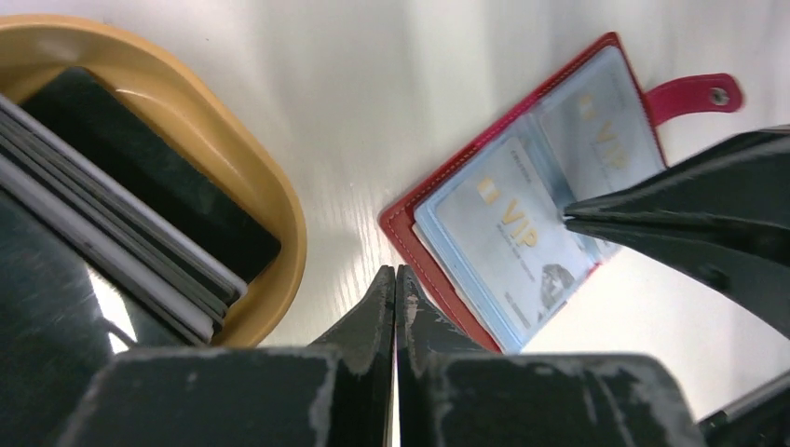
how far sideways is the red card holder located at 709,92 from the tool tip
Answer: Right 15.9 cm
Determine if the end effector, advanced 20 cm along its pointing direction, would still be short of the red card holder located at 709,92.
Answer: No
